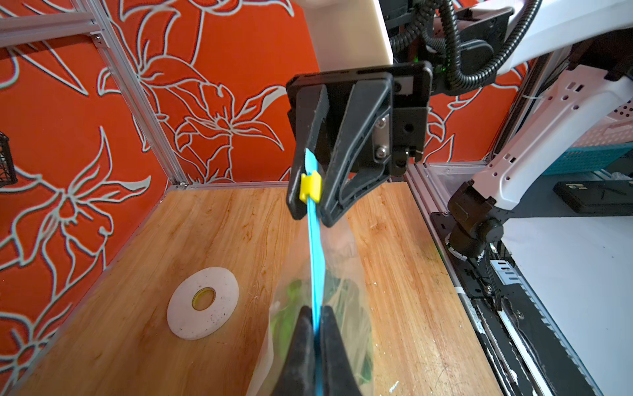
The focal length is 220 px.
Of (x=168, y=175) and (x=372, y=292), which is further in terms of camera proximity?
(x=168, y=175)

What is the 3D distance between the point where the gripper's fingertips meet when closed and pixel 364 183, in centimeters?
7.8

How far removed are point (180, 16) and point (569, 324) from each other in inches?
36.35

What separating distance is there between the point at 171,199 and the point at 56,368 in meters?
0.371

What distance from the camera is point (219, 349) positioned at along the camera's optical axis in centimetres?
35.8

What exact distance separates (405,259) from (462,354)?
16.5cm

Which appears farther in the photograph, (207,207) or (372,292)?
(207,207)

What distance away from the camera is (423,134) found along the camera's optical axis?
15.1 centimetres

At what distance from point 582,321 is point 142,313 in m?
0.761

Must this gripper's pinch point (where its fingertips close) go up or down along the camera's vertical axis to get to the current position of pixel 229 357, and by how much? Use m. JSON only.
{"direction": "down", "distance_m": 0.195}

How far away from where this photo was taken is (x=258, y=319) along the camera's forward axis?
38.9 centimetres

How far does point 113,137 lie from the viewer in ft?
1.736

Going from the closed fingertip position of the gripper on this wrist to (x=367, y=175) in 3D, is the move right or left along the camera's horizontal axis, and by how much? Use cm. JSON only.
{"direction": "right", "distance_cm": 3.2}

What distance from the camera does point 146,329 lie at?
384mm

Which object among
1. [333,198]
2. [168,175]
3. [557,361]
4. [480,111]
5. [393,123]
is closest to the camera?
[333,198]

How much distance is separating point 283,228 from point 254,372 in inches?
10.59

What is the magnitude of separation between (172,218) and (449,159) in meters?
0.822

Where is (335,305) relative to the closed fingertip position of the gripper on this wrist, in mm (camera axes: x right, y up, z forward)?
(22, -98, 213)

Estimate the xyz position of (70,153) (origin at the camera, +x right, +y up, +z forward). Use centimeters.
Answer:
(-49.5, 7.0, 43.8)

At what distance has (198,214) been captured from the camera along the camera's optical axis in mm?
584

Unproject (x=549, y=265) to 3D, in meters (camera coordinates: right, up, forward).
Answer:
(0.458, -0.139, 0.442)

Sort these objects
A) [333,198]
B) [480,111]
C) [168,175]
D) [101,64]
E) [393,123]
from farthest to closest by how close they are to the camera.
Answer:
[168,175] > [480,111] > [101,64] > [393,123] > [333,198]

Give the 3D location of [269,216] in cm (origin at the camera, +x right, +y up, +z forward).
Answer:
(-13.0, -6.1, 56.8)

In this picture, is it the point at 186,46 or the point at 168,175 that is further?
the point at 168,175

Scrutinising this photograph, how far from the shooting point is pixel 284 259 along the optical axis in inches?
18.69

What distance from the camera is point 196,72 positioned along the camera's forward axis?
0.554m

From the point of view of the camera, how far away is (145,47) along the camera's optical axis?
521mm
